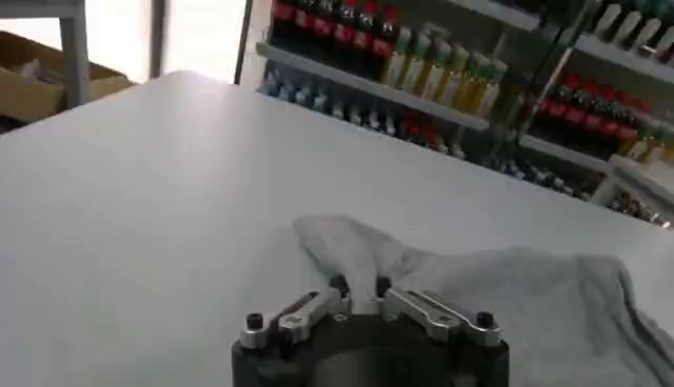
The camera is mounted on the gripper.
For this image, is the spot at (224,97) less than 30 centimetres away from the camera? No.
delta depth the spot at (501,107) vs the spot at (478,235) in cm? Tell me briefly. The range offset of the spot at (501,107) beyond the spot at (478,235) is 86.7 centimetres.
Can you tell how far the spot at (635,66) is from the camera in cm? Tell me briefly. The camera sees the spot at (635,66) at a depth of 119.5 centimetres.
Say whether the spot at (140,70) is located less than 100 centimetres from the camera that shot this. No.
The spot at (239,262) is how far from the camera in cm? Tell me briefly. The range from the camera to the spot at (239,262) is 23.9 centimetres.
